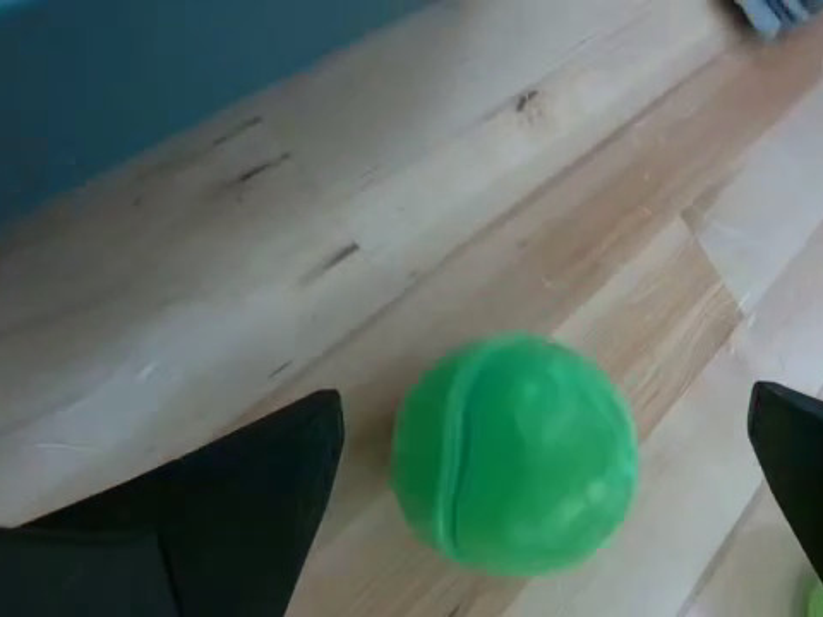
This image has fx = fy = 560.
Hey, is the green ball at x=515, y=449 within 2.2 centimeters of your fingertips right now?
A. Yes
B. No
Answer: A. Yes
